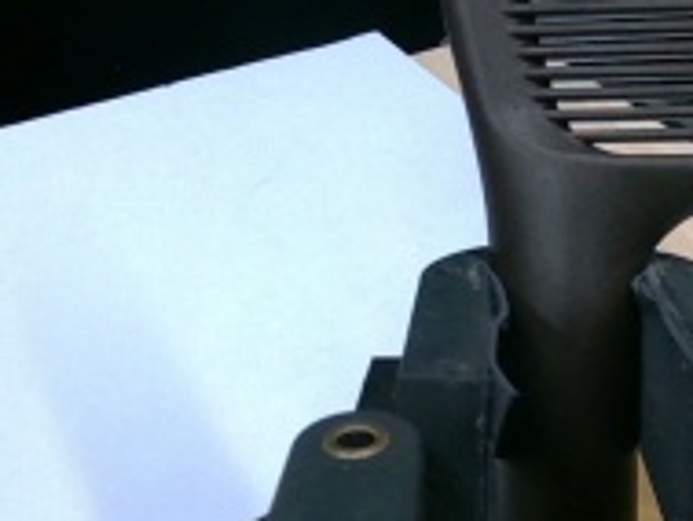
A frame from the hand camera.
(1) What's the distance to the surface at 104,196 from the camera position?
Solution: 353 millimetres
(2) Is it the case that the surface at 331,493 lies farther from the camera than the surface at 691,133? (Y/N)
Solution: N
(3) Please give distance of the surface at 331,493 from the surface at 599,60.
Solution: 62 millimetres
(4) Which of the surface at 599,60 and the surface at 86,71 is at the greater distance from the camera?
Solution: the surface at 86,71
(5) Any idea how far the surface at 320,152 is from the surface at 335,284?
Solution: 90 millimetres
(6) Please tell me the depth of the surface at 335,284 as seen from the camera.
Solution: 303 millimetres
